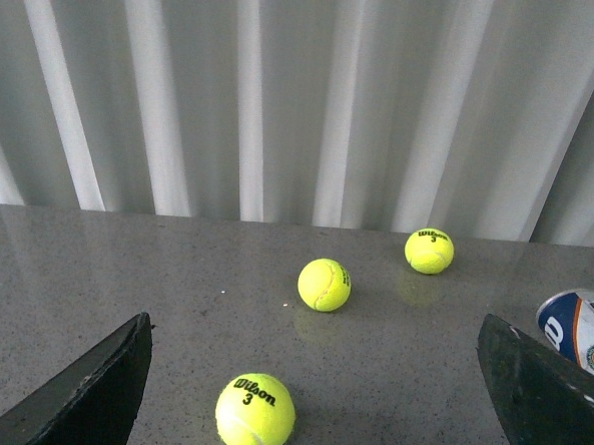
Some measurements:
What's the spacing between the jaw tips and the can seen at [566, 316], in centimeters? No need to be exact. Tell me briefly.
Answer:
43 centimeters.
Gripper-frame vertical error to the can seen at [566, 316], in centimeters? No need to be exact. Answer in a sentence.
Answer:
You'd move 20 centimeters down.
